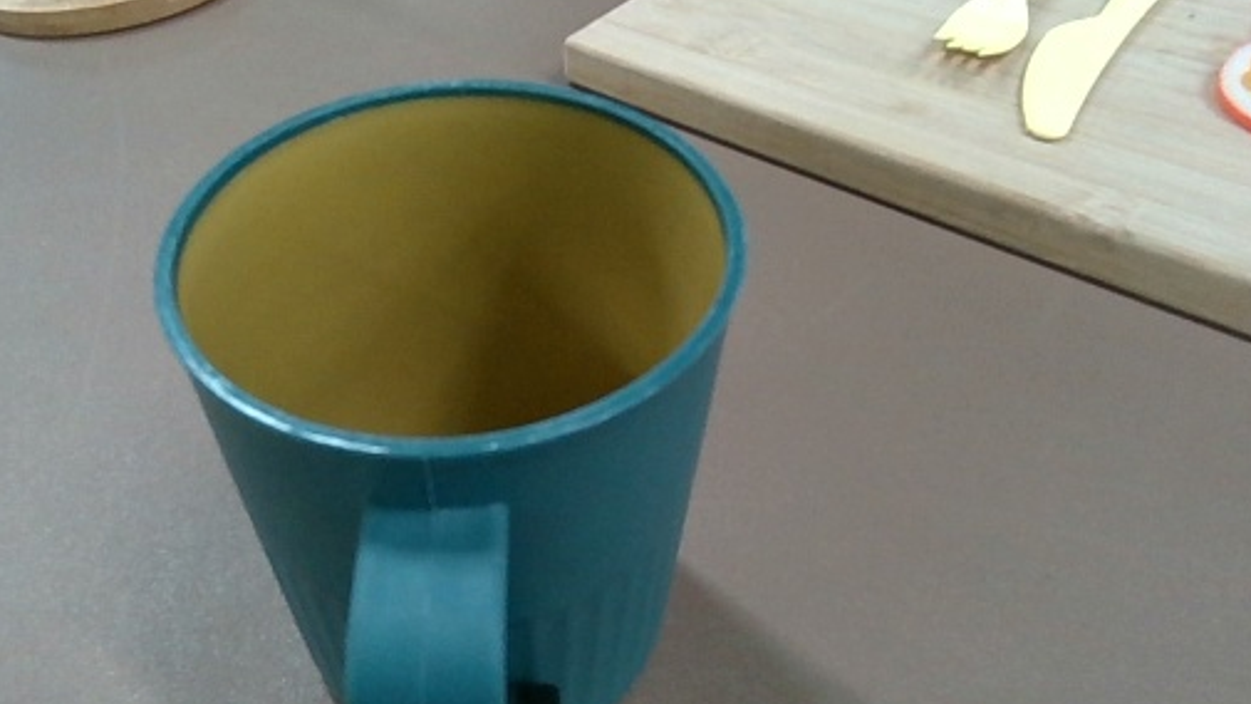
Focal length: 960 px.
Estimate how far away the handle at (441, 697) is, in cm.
10.7
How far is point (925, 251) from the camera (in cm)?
28.0
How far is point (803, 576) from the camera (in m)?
0.207
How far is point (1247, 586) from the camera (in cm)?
19.8
